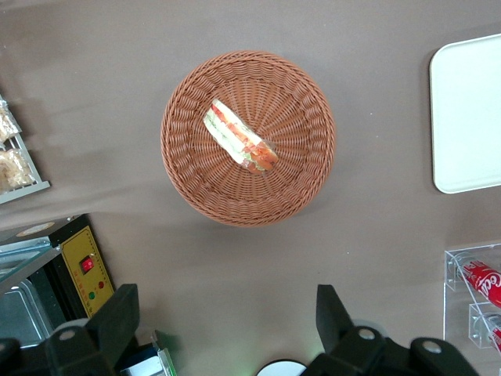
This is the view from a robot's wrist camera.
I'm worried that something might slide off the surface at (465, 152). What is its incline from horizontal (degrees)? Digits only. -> 1
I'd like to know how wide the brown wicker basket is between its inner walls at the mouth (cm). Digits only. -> 27.5
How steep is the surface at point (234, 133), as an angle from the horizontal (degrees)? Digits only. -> 47
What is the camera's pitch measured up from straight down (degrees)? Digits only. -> 14
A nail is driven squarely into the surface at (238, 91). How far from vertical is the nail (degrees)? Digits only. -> 1
